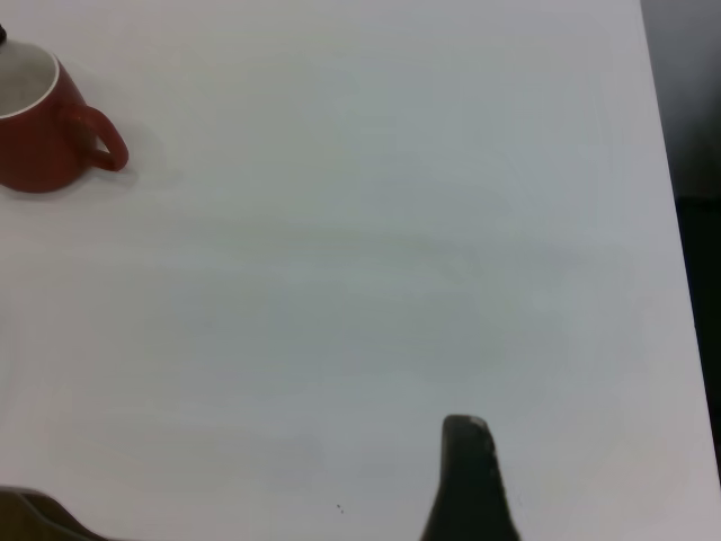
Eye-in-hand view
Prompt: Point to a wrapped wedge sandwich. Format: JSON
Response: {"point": null}

Prompt: How far off is the spot at column 269, row 156 from whoever took this picture, in centimeters? No need to be exact. Format: JSON
Response: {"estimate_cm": 58}

Prompt: Find a red cup. Give the pixel, then the depth in centimeters. Format: JSON
Response: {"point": [39, 135], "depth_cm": 50}

